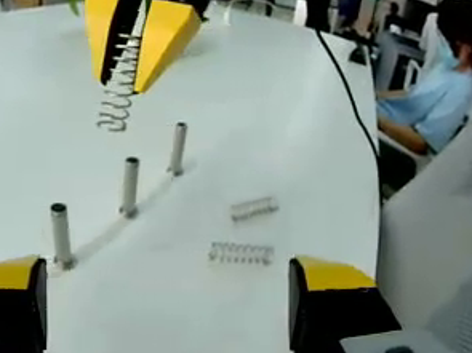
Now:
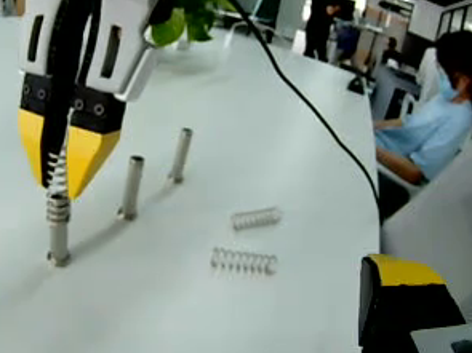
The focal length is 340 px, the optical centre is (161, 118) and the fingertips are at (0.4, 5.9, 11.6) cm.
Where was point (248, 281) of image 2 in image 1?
[244, 274]
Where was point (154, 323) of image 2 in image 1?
[154, 319]
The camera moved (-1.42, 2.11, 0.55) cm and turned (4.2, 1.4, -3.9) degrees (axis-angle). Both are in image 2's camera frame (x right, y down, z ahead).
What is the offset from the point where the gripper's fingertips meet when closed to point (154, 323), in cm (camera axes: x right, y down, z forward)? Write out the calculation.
In image 1: (154, 319)
Lens distortion: significant, but it mostly cancels in the depth
Corrected for the turn = (154, 319) rotated by (-4.2, -1.4, 3.9) degrees = (130, 353)
Shift in y = 353 - 323 = 30 px
Pixels from centre = 353 - 118 = 235 px
Depth = (focal length · move down - pixels from centre · move ahead) / shift = (340 · 2.11 - 235 · 0.55) / 30 = (717.4 - 129.25) / 30 = 588.15 / 30 = 19.6 cm
Right of the camera ≈ -0.5 cm
Down from the camera ≈ 13.7 cm
From the fingertips = (right, down, depth) - fingertips = (-0.5, 13.7, 19.6) - (0.4, 5.9, 11.6) = (-0.9, 7.8, 8.0) cm
If I closed now, would that point be between the fingertips? no
